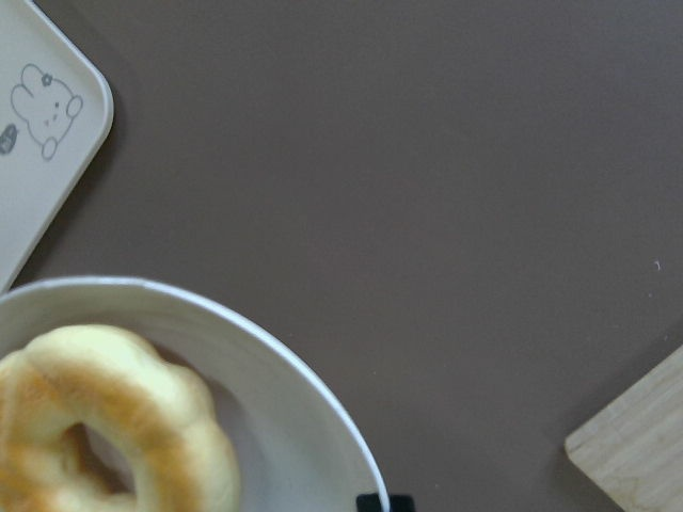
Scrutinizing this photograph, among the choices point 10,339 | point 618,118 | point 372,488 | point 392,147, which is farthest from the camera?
point 392,147

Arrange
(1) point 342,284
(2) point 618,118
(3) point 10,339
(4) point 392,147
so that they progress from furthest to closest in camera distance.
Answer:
(1) point 342,284, (4) point 392,147, (2) point 618,118, (3) point 10,339

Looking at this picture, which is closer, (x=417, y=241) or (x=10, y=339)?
(x=10, y=339)

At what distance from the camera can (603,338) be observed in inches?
11.15

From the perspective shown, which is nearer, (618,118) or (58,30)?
(618,118)

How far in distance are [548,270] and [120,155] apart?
31.1 cm

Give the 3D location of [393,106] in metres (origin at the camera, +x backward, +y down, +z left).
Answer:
(-0.303, -0.091, -0.031)

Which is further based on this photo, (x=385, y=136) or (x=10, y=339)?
(x=385, y=136)

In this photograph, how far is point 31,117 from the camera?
0.391 metres

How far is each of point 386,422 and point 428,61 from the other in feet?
0.764

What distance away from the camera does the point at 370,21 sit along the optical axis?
0.301 meters

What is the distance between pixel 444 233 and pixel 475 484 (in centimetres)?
16.5

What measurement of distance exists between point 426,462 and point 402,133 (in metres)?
0.215

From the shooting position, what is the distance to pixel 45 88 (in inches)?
15.05

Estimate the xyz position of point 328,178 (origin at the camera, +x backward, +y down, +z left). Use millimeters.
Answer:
(-322, -49, 10)

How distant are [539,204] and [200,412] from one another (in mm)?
213

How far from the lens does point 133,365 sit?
0.184 m

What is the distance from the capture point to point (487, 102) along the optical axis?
286 millimetres

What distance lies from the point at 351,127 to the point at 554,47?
4.85 inches

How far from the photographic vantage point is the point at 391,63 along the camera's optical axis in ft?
0.984

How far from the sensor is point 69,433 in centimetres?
19.6

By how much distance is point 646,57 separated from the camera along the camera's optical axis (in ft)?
0.849

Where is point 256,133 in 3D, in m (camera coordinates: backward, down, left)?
(-0.334, -0.082, 0.058)
